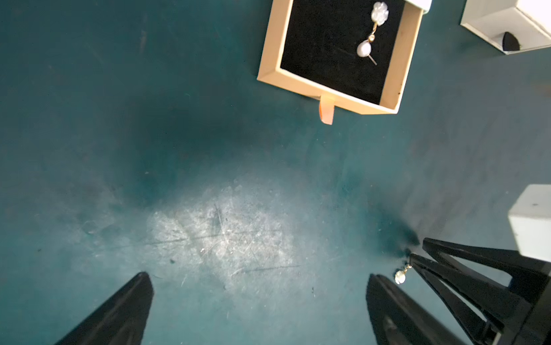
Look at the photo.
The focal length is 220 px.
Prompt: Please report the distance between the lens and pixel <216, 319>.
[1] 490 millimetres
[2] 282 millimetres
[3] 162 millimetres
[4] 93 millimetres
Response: [3]

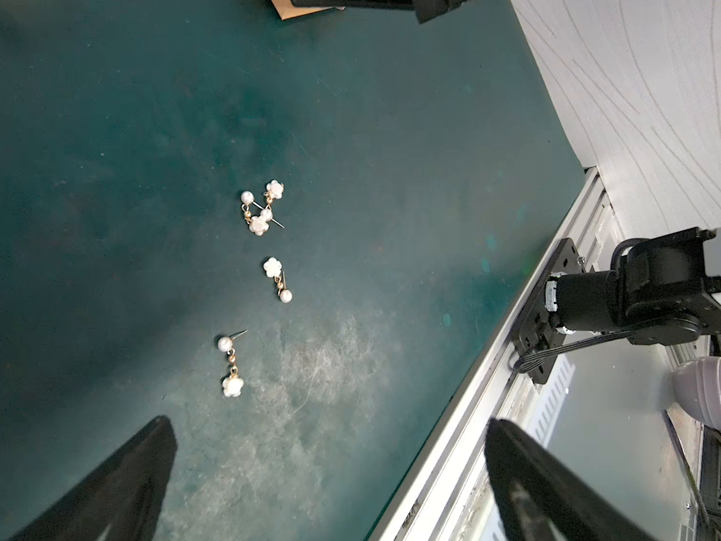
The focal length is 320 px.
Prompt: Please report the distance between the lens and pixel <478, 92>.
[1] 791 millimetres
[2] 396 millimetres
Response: [2]

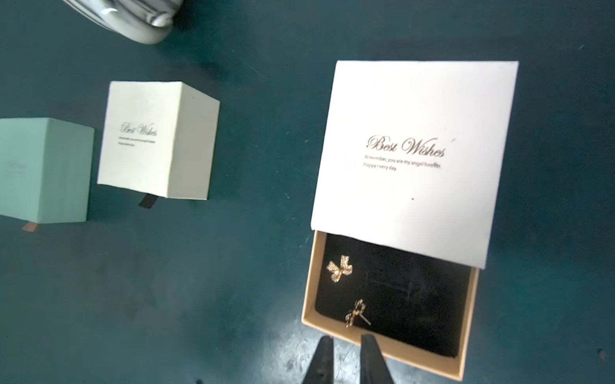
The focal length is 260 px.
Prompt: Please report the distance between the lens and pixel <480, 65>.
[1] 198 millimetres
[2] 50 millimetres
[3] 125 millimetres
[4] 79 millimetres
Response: [3]

